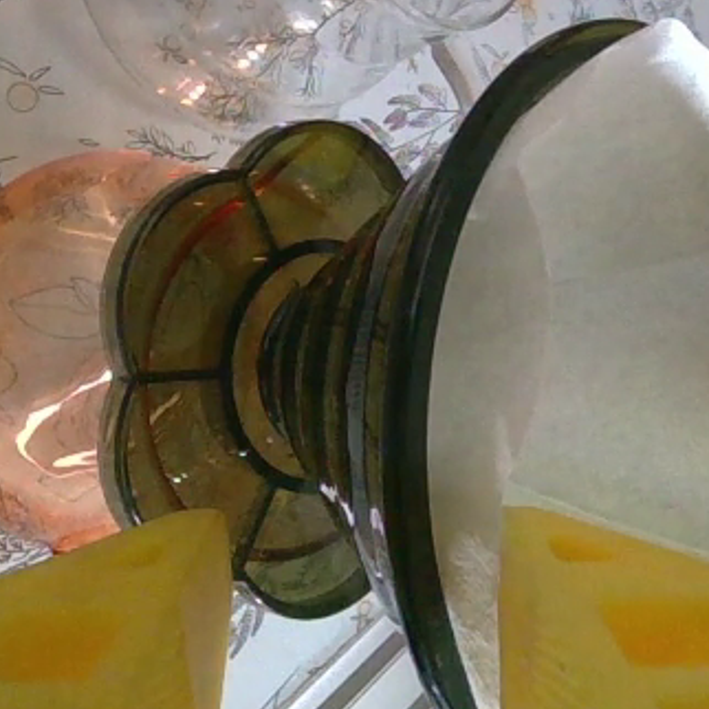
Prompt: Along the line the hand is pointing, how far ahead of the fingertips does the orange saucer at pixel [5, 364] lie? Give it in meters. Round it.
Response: About 0.11 meters, forward only.

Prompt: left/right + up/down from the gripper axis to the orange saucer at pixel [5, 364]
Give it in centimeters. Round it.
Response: Move 9 centimeters to the left and 6 centimeters down.

